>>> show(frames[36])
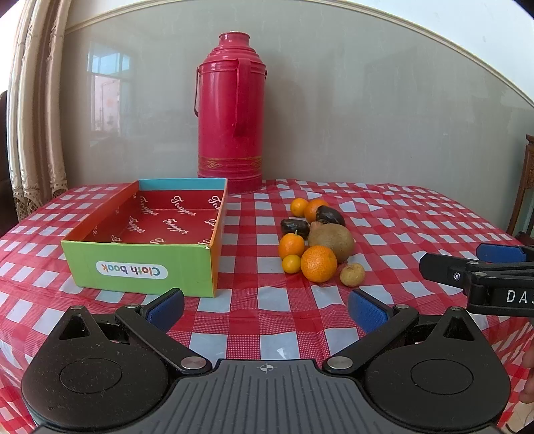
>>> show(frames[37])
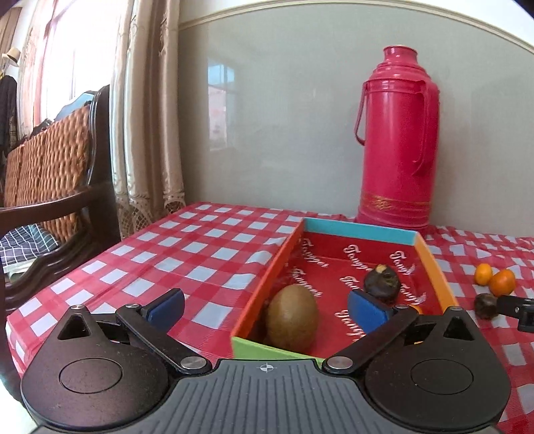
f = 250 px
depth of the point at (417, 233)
290 millimeters

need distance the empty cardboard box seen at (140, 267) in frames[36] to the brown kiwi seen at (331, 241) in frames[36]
203 millimeters

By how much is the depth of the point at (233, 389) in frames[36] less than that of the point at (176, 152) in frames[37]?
553 millimeters

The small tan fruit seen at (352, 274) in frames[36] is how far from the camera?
245 millimeters

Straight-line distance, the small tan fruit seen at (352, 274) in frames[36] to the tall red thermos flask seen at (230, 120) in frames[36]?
369 millimeters

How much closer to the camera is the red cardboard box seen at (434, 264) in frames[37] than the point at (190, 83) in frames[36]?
323 millimeters

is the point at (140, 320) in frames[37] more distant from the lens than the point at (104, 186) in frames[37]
no

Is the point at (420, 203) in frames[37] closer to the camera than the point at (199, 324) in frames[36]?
no

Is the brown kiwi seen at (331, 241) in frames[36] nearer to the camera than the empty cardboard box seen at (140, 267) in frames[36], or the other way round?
the empty cardboard box

